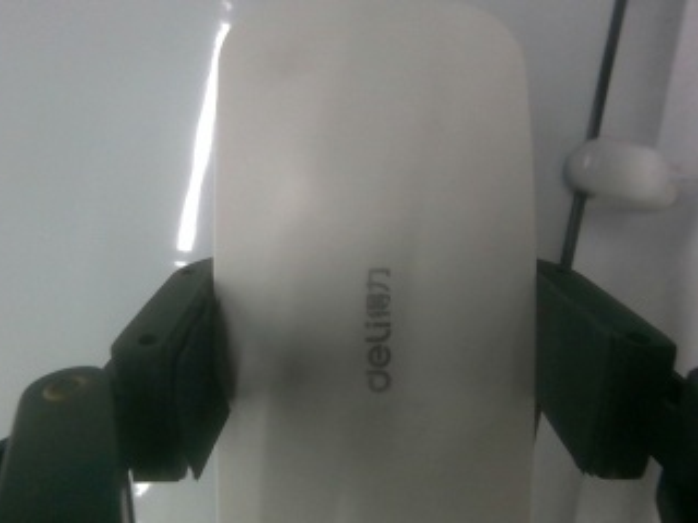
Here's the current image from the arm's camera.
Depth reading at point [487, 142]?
8.9 cm.
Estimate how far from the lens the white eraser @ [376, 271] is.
8.5 cm.
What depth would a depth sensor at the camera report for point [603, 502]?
13.5 cm.
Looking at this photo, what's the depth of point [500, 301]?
8.8 cm.
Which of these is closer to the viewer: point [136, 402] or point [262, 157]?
Point [136, 402].
